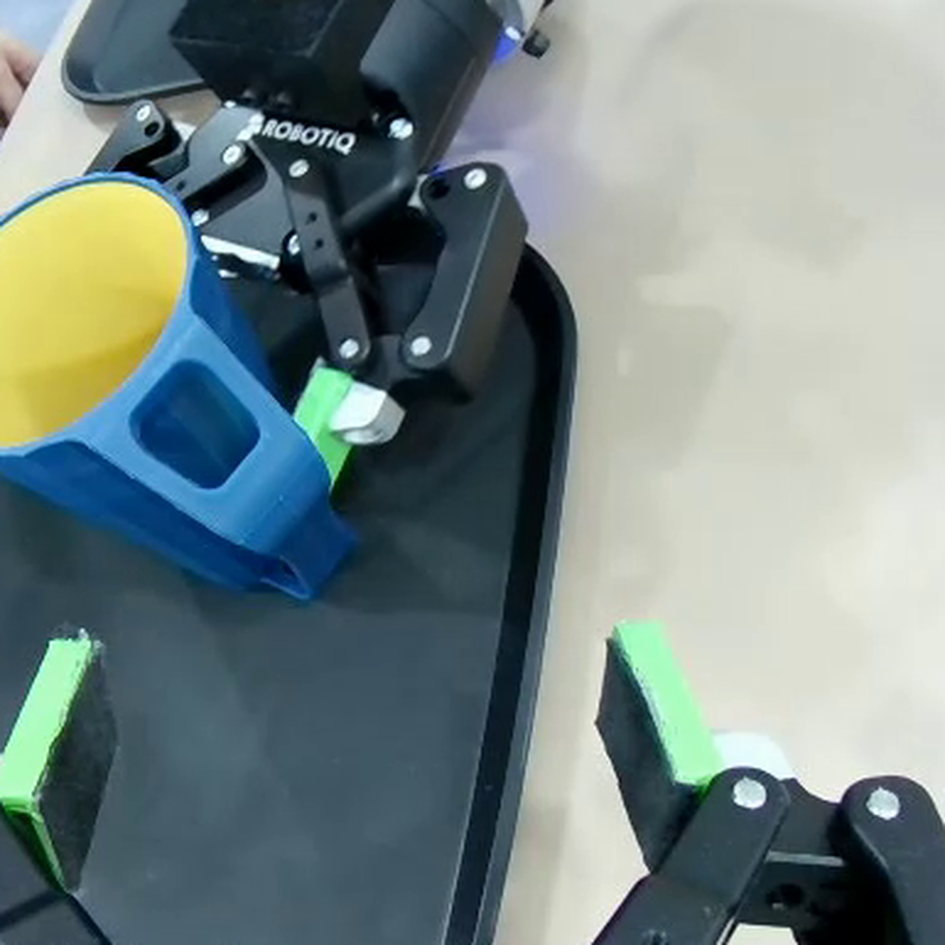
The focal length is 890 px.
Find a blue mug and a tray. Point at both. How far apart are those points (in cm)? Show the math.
Blue mug: at (89, 354), depth ≈ 23.4 cm
Tray: at (317, 784), depth ≈ 24.1 cm
Gap across the image ≈ 13.8 cm
Depth gap = 24.1 − 23.4 = 0.7 cm
Straight-line distance = √(gap across the image² + depth gap²) = √(13.8² + 0.7²) = 13.8 cm
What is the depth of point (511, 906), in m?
0.213
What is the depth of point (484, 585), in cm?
25.6
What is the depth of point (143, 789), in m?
0.255
